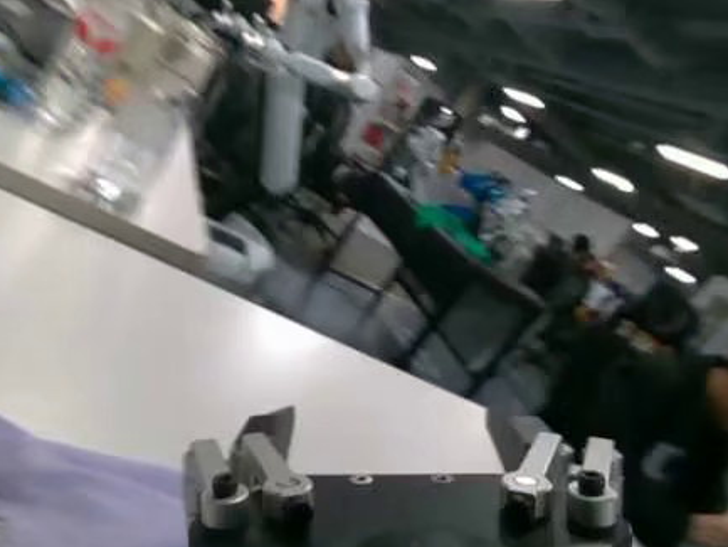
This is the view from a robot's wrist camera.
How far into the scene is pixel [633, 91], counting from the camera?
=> ~595.3 cm
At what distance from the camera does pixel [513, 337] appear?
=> ~267.8 cm
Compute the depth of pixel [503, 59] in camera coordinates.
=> ~670.2 cm
